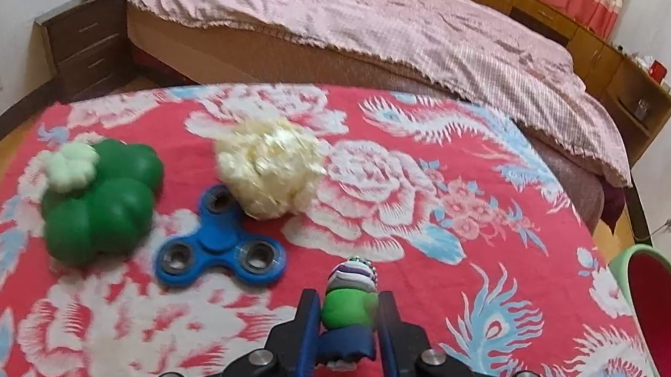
width of the cream ball at pixel <272, 166>?
(A) 3 inches (B) 1 inch (C) 2 inches
(C) 2 inches
Okay, the table at pixel <456, 269> versus the green toy at pixel <101, 201>: which one's closer to the camera?
(A) the green toy (B) the table
(A) the green toy
What's the depth to the blue spinner at pixel <222, 249>?
(A) 6 inches (B) 4 inches
(A) 6 inches
What's the camera's distance to the cream ball at pixel <272, 166>? Give it in inches. No need to be exact.
6 inches
